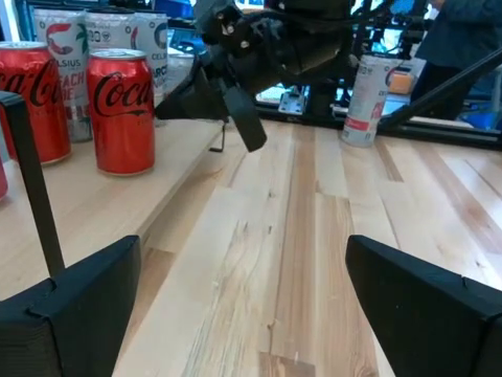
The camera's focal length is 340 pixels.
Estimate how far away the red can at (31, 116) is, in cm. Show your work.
Actual size ≈ 12.3 cm
Edges: (17, 42), (41, 162)
Size in pixels = sqrt((41 - 17)^2 + (162 - 42)^2) = 122 px
Depth = focal length * actual size / size in pixels = 340 * 12.3 / 122 = 34.3 cm
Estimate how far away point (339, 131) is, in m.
0.697
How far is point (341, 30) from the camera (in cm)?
31.6
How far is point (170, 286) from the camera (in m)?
0.294
